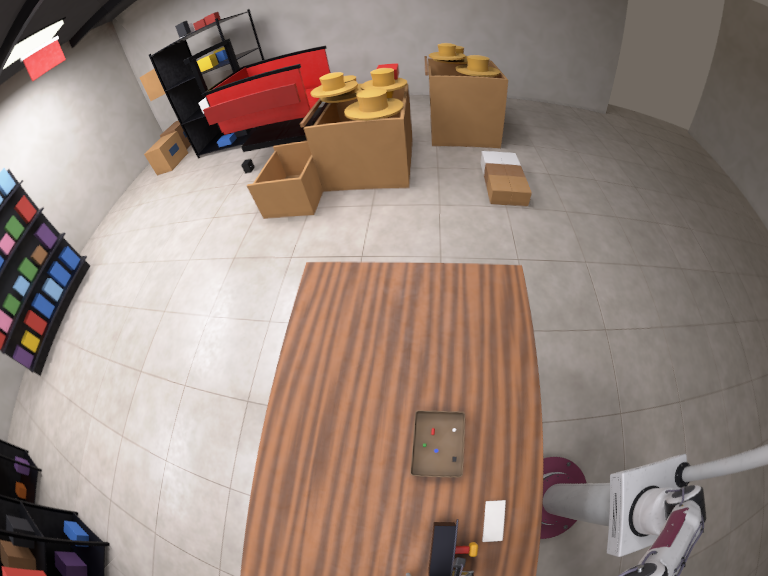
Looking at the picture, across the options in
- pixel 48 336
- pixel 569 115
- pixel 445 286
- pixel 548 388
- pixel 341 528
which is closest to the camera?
pixel 341 528

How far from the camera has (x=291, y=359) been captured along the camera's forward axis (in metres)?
1.012

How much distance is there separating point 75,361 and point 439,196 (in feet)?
14.183

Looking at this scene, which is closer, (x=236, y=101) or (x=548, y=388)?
(x=548, y=388)

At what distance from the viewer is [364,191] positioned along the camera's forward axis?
2774 mm

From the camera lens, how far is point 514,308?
1023mm

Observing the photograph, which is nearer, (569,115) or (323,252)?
(323,252)

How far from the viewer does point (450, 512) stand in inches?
26.65

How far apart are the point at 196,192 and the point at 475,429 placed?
4.103 m

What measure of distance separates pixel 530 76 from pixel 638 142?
2.013 meters

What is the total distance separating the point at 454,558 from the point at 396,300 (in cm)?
87.3

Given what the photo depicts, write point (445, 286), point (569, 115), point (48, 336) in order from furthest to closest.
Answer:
1. point (569, 115)
2. point (48, 336)
3. point (445, 286)

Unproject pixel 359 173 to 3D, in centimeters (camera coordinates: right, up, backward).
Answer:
(-22.5, 105.4, -263.8)

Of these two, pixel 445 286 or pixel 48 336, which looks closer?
pixel 445 286

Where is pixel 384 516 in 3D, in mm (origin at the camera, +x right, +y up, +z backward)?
(1, -653, -692)

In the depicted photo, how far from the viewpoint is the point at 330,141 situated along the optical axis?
2.368 m

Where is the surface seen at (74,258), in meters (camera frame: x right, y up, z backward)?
(-4.228, 0.403, -2.552)

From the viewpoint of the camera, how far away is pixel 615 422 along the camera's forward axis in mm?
1348

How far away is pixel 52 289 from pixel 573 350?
218.93 inches

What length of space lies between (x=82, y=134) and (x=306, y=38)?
420.0 centimetres

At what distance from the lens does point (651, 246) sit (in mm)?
2034

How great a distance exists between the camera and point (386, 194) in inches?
106.63

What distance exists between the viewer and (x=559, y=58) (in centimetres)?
315.1
